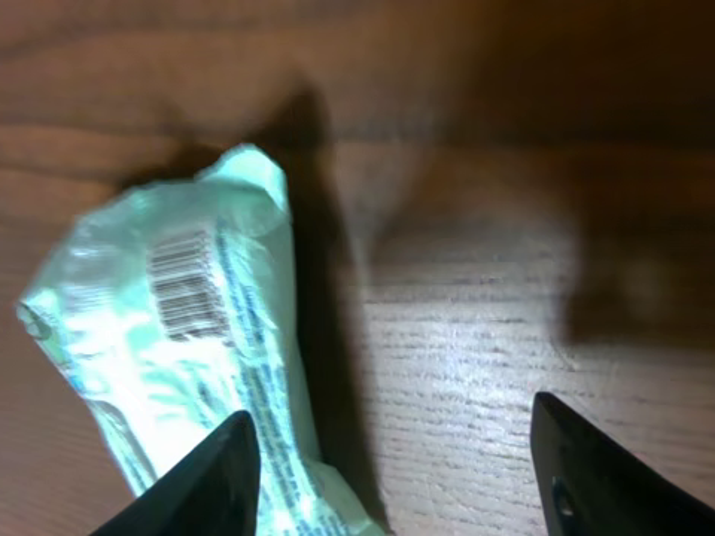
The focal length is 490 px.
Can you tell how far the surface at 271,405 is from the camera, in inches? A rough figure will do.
I'd say 4 inches.
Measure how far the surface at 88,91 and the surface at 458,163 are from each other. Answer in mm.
101 millimeters
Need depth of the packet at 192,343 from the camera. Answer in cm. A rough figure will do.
Somewhere near 10 centimeters.
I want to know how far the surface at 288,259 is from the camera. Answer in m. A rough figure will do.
I'd estimate 0.11 meters.
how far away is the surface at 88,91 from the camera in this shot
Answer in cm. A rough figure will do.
About 13 centimeters from the camera.
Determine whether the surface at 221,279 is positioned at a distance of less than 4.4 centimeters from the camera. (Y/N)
N
